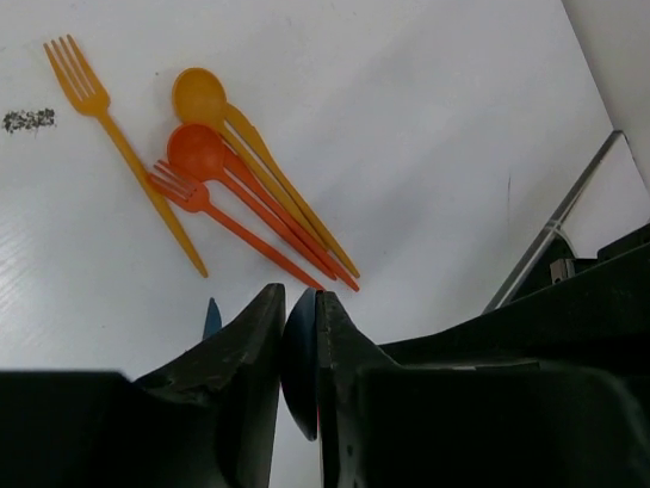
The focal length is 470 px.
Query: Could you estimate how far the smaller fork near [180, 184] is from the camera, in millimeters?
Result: 326 millimeters
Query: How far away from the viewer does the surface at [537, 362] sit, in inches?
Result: 5.1 inches
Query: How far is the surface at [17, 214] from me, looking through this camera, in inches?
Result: 11.0 inches
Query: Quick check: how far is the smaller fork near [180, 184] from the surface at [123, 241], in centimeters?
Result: 5.5 centimeters
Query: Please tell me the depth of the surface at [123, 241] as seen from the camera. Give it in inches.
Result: 12.3 inches
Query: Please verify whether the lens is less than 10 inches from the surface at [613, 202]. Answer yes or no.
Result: no
